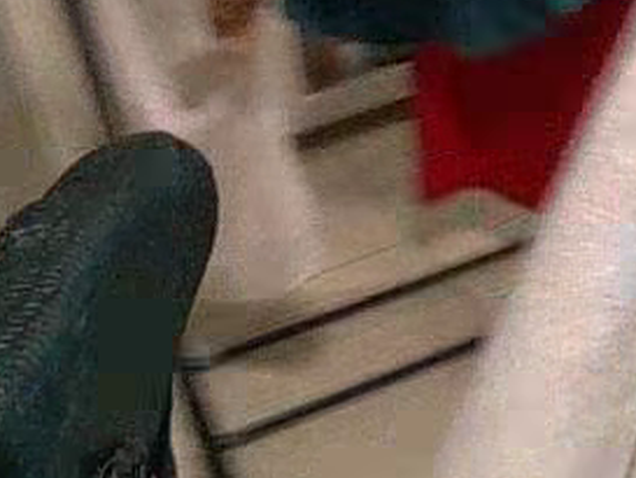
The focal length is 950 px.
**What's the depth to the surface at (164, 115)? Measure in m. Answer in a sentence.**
Measured from the camera, the surface at (164, 115) is 0.927 metres away.

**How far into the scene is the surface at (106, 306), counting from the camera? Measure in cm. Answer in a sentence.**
Measured from the camera, the surface at (106, 306) is 7.4 centimetres away.

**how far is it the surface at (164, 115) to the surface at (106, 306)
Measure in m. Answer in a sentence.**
A string stretched from the surface at (164, 115) to the surface at (106, 306) would measure 0.872 metres.

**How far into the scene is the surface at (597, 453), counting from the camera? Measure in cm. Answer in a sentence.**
Looking through the camera, the surface at (597, 453) is about 10.2 centimetres away.

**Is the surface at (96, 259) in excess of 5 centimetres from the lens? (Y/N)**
Y.

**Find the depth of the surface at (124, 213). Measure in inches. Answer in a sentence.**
Relative to the camera, the surface at (124, 213) sits at a depth of 3.1 inches.

